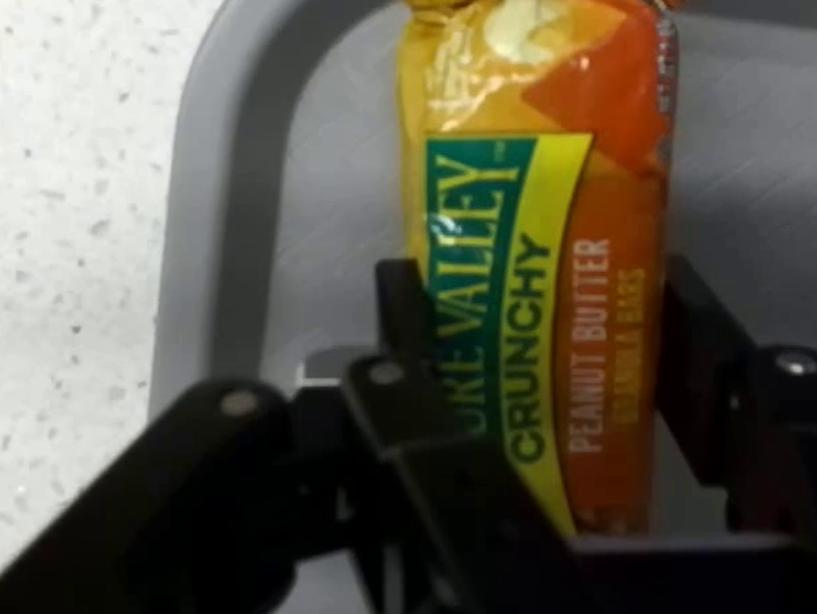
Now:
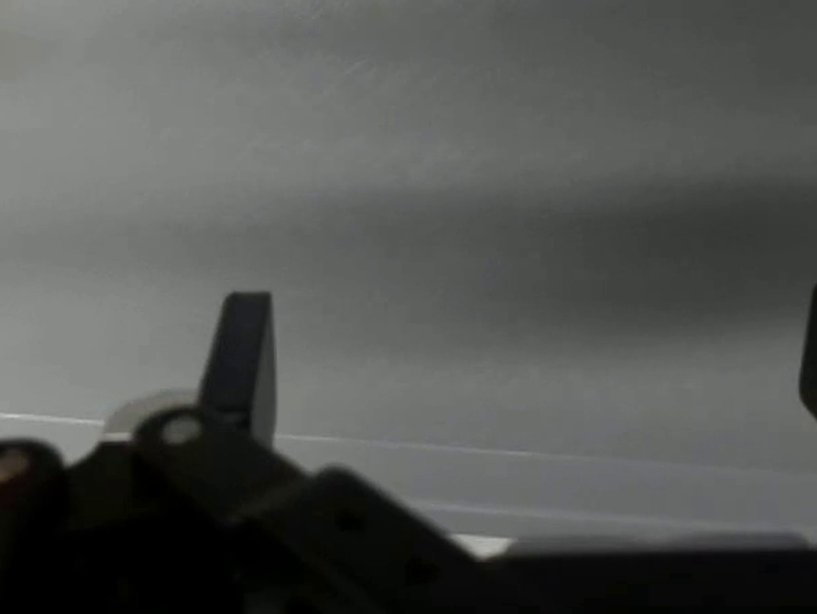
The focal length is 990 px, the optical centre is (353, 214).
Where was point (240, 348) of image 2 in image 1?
on the gripper
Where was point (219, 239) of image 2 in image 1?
out of view
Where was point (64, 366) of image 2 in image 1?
out of view
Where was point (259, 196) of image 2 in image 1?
out of view
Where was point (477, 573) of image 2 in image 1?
on the gripper
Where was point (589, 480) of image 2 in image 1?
out of view
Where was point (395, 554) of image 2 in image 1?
on the gripper
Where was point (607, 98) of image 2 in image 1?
out of view
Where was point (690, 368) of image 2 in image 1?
out of view
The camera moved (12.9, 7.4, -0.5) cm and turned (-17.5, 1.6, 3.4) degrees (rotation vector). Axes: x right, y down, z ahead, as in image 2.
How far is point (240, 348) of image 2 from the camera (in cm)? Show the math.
In image 1: it moves with the camera, so can't triangulate
Estimated depth ≈ 13.7 cm
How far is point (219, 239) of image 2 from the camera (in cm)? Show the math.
In image 1: out of view, so can't triangulate
Estimated depth ≈ 27.3 cm
